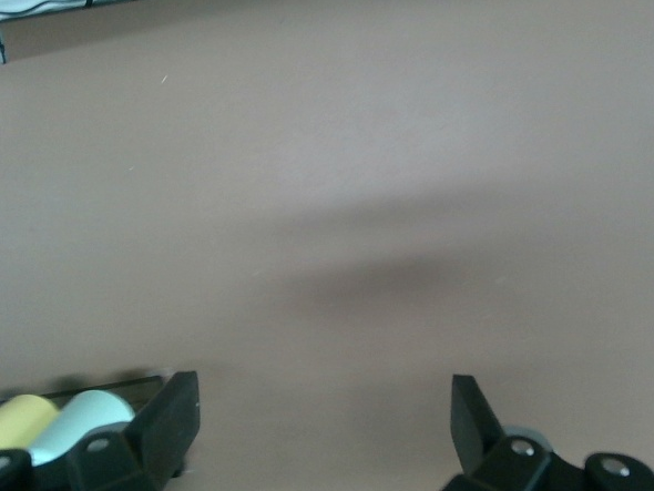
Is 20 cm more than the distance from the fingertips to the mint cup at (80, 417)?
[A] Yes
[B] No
[B] No
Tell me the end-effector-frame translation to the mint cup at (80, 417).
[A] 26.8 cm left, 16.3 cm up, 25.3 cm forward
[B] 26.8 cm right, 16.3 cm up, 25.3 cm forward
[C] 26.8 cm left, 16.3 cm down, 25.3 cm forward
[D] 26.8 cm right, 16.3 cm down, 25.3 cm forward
[C] 26.8 cm left, 16.3 cm down, 25.3 cm forward
